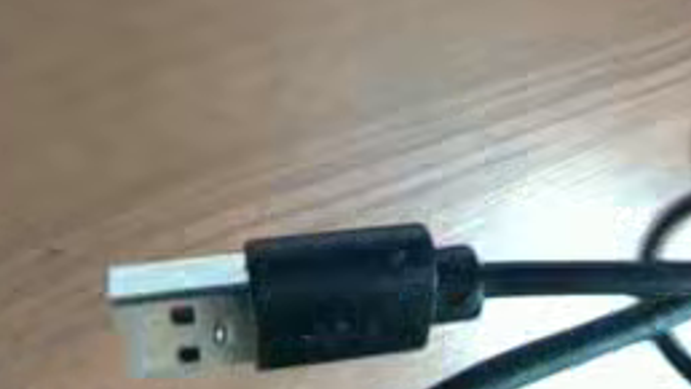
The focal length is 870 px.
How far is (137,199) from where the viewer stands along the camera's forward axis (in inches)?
13.87

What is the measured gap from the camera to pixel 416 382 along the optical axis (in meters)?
0.41

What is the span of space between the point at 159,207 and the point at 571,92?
215 mm

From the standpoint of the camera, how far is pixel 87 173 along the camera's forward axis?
1.126 feet

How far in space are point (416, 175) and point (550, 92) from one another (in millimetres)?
86

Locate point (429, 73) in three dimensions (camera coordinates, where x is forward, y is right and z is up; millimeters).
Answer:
(405, 40, 56)

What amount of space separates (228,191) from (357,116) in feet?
0.22

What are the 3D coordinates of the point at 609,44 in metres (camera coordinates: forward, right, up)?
(0.447, 0.137, 0.078)

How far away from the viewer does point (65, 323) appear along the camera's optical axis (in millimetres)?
343

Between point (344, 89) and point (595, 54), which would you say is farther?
point (595, 54)

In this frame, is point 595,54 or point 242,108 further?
point 595,54

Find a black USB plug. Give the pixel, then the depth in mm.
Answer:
(279,307), 116 mm

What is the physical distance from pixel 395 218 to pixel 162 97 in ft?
0.39

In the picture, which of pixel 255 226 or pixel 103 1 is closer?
pixel 103 1

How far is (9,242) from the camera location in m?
0.33

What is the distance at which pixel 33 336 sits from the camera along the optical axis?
13.32 inches

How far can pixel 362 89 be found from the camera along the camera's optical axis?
1.283 feet

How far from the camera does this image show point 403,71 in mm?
399
